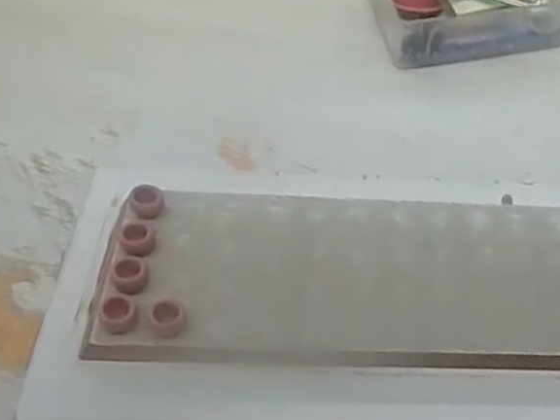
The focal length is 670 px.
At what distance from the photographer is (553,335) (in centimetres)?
41.8

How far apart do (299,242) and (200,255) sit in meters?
0.066

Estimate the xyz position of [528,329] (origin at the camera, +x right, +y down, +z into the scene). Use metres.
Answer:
(0.163, 0.079, 0.423)

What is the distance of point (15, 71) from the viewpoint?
0.621 metres

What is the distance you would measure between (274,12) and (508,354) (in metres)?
0.418

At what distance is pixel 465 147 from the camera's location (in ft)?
1.815

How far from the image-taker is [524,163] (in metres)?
0.533

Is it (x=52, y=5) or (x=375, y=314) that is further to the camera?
(x=52, y=5)

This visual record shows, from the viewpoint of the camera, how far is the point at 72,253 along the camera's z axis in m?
0.513

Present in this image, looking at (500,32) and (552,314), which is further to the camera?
(500,32)

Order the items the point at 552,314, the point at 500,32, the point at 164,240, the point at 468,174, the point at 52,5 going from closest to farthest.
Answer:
the point at 552,314 → the point at 164,240 → the point at 468,174 → the point at 500,32 → the point at 52,5

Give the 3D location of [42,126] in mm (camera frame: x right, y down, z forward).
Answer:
(-183, -67, 588)

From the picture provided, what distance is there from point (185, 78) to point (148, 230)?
197 millimetres

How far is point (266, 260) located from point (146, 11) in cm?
32.2

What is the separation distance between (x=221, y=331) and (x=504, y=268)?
7.56 inches

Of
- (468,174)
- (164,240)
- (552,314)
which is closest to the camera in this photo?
(552,314)

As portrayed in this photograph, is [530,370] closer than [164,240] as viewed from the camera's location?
Yes

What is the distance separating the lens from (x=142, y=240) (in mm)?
470

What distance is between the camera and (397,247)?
0.463 meters

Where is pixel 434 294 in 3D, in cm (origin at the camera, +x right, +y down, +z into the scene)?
(10.4, 5.7, 44.4)

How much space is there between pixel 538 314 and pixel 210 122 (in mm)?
310

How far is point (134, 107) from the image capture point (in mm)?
601

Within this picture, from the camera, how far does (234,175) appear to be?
1.782 ft
